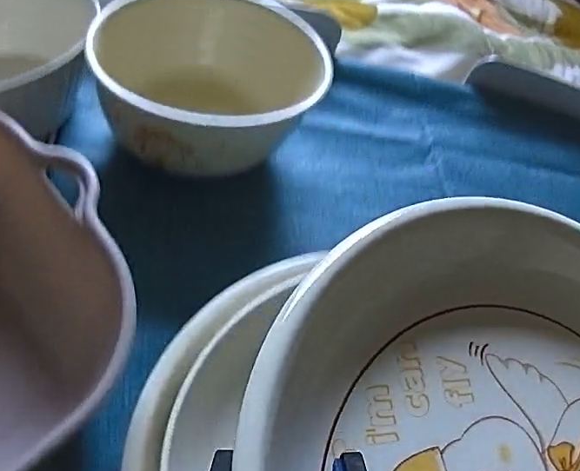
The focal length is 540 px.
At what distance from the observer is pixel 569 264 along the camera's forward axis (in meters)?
0.153

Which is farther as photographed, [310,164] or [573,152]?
[573,152]

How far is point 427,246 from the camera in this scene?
0.144 m

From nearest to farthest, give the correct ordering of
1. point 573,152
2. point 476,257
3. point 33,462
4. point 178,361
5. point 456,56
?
point 33,462, point 476,257, point 178,361, point 573,152, point 456,56

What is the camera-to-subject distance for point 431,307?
0.485 ft

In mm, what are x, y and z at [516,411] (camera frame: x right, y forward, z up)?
(63, 134, -47)

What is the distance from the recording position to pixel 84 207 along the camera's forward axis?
180 mm

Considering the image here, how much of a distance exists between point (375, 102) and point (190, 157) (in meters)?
0.156

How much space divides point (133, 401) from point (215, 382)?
0.049 meters

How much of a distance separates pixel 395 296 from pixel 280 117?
0.383 ft

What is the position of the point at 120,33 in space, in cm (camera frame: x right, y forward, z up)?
(-8.7, 26.1, 11.0)

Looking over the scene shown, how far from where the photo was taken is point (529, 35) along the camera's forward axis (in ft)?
3.320

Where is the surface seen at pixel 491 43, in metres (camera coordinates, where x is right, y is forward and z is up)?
(0.327, 0.812, 0.330)

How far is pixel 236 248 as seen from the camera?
0.260 m

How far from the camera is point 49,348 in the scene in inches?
7.93

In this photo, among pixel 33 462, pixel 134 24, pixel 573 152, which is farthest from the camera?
pixel 573 152

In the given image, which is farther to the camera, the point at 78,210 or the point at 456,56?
the point at 456,56

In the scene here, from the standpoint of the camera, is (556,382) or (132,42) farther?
(132,42)

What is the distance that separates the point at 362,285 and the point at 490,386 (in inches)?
1.87

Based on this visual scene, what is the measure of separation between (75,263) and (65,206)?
0.85 inches

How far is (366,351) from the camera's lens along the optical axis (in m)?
0.134

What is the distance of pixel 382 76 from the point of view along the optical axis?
36.7 cm

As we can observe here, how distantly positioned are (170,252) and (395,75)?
0.711 feet
